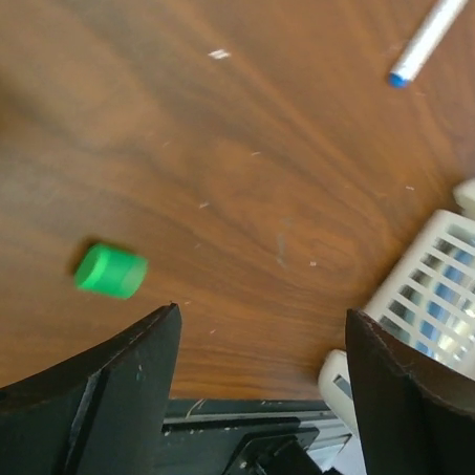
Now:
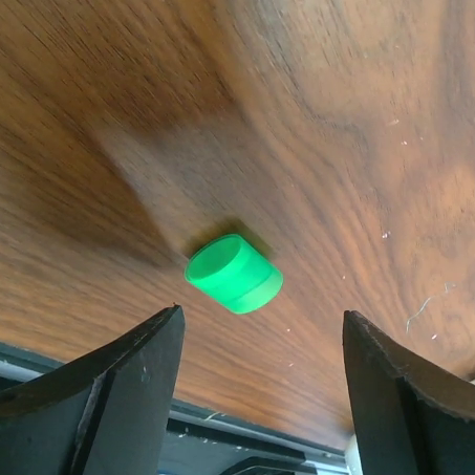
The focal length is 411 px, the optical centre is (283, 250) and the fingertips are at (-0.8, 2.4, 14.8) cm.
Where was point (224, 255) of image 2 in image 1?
[91, 261]
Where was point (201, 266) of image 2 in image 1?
[81, 275]
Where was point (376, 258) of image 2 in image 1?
[211, 223]
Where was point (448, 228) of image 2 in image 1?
[247, 181]
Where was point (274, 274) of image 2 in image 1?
[135, 261]
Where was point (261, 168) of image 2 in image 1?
[84, 196]
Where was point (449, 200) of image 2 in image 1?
[231, 164]
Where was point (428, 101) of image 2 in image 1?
[161, 115]
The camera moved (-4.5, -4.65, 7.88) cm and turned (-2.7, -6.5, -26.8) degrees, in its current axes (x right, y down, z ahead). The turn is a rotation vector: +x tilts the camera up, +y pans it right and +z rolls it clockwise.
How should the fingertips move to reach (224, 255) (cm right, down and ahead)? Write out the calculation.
Same point in image 1: (91, 261)
Lens distortion: small
Without the rotation = (91, 261) rotated by (2.7, 6.5, 26.8) degrees = (162, 168)
Parallax in y = 168 - 255 = -87 px
Pixels from centre = 168 - 250 = -82 px
Depth = (focal length × move down - pixels from centre × move ahead) / parallax = (411 × (-4.65) - (-82) × 7.88) / (-87) = (-1911.15 - (-646.16)) / (-87) = -1264.99 / (-87) = 14.5 cm
Right of the camera = (x - centre x) × depth / focal length = (224 - 283) × 14.5 / 411 = -2.1 cm
Down from the camera = (y - centre y) × depth / focal length = (255 - 250) × 14.5 / 411 = 0.2 cm
Offset = (right, down, depth) - fingertips = (-2.1, 0.2, 14.5) - (-0.8, 2.4, 14.8) = (-1.3, -2.2, -0.3) cm
If I closed now, would that point be between the fingertips? maybe
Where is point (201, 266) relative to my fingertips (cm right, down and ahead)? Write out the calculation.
Same point in image 1: (81, 275)
Lens distortion: small
Without the rotation = (81, 275) rotated by (2.7, 6.5, 26.8) degrees = (148, 176)
Parallax in y = 176 - 266 = -90 px
Pixels from centre = 176 - 250 = -74 px
Depth = (focal length × move down - pixels from centre × move ahead) / parallax = (411 × (-4.65) - (-74) × 7.88) / (-90) = (-1911.15 - (-583.12)) / (-90) = -1328.03 / (-90) = 14.8 cm
Right of the camera = (x - centre x) × depth / focal length = (201 - 283) × 14.8 / 411 = -3.0 cm
Down from the camera = (y - centre y) × depth / focal length = (266 - 250) × 14.8 / 411 = 0.6 cm
Offset = (right, down, depth) - fingertips = (-3.0, 0.6, 14.8) - (-0.8, 2.4, 14.8) = (-2.2, -1.8, 0.0) cm
If I closed now, would that point be between the fingertips? maybe
